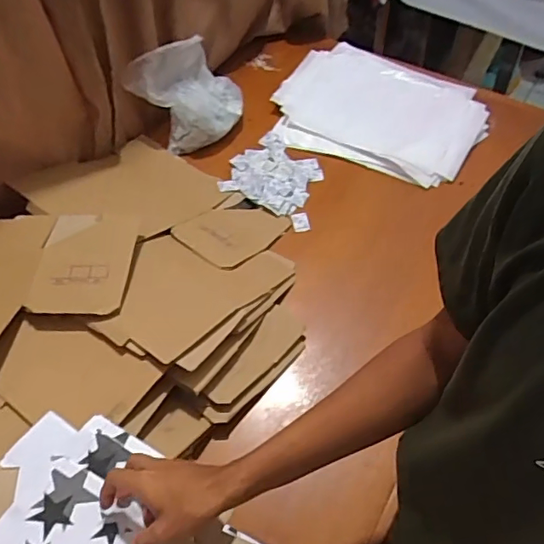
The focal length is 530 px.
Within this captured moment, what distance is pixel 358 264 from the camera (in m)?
0.950

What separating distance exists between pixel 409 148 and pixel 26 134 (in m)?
0.722

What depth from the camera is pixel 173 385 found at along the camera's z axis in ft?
2.439

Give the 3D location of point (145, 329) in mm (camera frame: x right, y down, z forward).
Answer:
(-173, 78, 739)

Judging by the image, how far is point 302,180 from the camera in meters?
1.043

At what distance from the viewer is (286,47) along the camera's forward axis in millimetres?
1328

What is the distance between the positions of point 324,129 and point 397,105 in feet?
0.608

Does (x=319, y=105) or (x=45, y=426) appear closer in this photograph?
(x=45, y=426)

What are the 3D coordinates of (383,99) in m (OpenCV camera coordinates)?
(0.248, -0.384, 1.171)

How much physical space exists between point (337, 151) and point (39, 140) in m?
0.558

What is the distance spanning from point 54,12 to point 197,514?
0.742 m

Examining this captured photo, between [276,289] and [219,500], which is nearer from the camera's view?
[219,500]

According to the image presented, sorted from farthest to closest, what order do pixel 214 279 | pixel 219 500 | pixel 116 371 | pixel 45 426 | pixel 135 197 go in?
pixel 135 197
pixel 214 279
pixel 116 371
pixel 45 426
pixel 219 500

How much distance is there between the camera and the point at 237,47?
1.354m

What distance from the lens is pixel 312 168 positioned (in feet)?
3.510

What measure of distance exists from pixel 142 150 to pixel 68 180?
0.167 m

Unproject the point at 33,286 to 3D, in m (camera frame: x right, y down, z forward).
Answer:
(-0.342, 0.020, 0.780)

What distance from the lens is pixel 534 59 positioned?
237.5 centimetres

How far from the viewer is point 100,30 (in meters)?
0.896

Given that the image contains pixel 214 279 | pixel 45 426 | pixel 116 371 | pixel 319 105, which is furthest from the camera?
pixel 319 105

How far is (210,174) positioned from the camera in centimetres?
107.5

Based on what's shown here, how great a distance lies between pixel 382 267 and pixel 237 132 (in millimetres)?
433

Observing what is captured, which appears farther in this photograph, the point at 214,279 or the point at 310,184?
the point at 310,184
